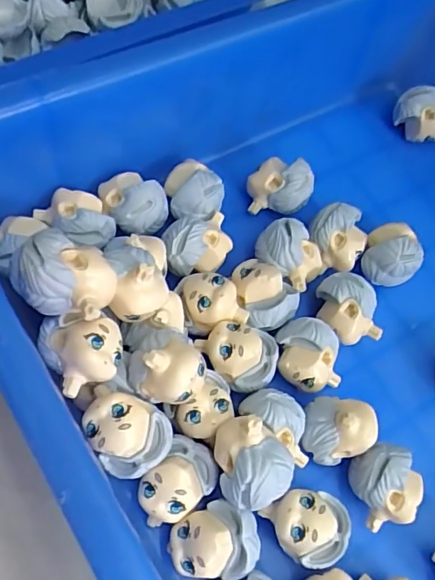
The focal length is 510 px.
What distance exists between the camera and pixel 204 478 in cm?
16.7

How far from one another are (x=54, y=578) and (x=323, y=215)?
16.6cm

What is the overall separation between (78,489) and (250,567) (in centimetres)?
6.7

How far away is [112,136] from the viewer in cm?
21.2

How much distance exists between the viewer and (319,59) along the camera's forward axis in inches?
9.21

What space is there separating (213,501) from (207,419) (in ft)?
0.09

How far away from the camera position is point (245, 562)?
155 mm

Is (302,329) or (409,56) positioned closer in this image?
(302,329)

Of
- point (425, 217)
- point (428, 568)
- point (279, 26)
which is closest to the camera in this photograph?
point (428, 568)

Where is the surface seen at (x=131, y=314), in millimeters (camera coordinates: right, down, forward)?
(-27, 8, 164)

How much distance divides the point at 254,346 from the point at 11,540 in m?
0.10

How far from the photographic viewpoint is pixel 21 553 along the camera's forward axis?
0.537ft

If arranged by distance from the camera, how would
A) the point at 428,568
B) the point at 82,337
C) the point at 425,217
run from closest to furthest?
1. the point at 82,337
2. the point at 428,568
3. the point at 425,217

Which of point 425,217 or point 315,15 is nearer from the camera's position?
point 315,15

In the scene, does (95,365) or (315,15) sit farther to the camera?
(315,15)

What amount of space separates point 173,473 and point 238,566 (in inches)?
1.40

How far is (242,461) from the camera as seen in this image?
6.05 inches

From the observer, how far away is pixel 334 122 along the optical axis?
0.865ft

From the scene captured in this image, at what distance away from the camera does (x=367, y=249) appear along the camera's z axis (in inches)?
8.52

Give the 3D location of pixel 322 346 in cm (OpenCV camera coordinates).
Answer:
(3.8, 2.1, 18.7)

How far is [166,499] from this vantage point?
157 mm

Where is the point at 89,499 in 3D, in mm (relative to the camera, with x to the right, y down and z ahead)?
(-31, 51, 121)

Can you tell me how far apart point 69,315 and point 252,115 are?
13.5 centimetres
